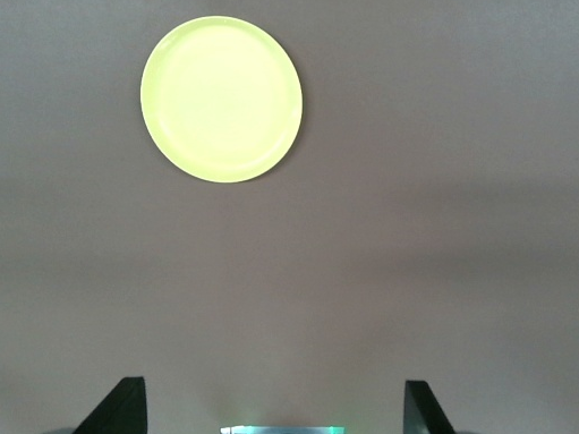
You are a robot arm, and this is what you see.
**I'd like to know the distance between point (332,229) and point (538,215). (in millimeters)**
Around 268 mm, point to point.

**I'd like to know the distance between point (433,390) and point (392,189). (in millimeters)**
Around 316 mm, point to point.

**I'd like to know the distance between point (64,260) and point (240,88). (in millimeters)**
Around 324 mm, point to point.

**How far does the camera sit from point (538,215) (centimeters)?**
I'd estimate 55.1 cm.

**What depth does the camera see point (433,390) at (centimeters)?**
Maybe 63.3 cm.

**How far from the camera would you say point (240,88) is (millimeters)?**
The depth is 517 mm.

